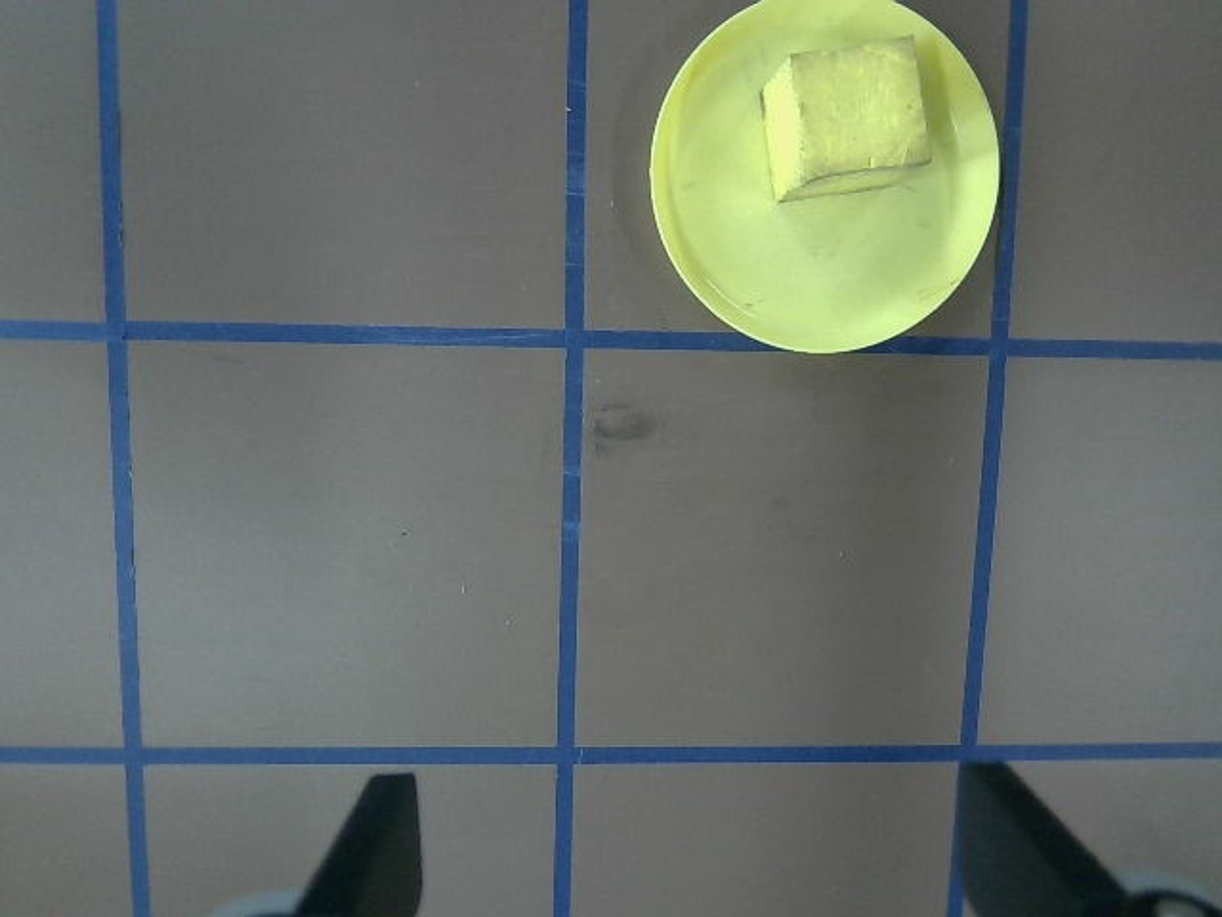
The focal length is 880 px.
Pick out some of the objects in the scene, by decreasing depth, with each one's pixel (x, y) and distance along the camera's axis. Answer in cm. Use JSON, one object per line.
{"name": "yellow plate", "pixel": [842, 274], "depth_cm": 48.3}
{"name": "yellow sponge block", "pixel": [852, 119], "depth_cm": 41.9}

